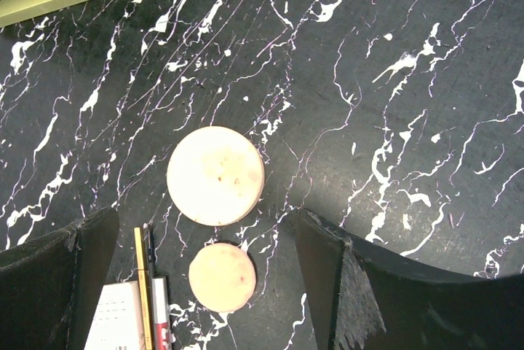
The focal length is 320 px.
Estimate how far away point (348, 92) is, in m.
0.262
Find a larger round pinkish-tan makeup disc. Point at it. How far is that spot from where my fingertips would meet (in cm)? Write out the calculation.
Where the fingertips would meet: at (203, 215), depth: about 14.9 cm
Larger round pinkish-tan makeup disc: at (216, 170), depth: about 27.7 cm
Ahead = object depth - fingertip depth = 27.7 - 14.9 = 12.8 cm
Right of the fingertips: about 0.5 cm
Down from the fingertips: about -2.4 cm
Distance = sqrt(ahead^2 + right^2 + down^2) = sqrt(12.8^2 + 0.5^2 + (-2.4)^2) = 13.0 cm
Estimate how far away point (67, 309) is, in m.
0.100
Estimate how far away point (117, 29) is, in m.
0.334
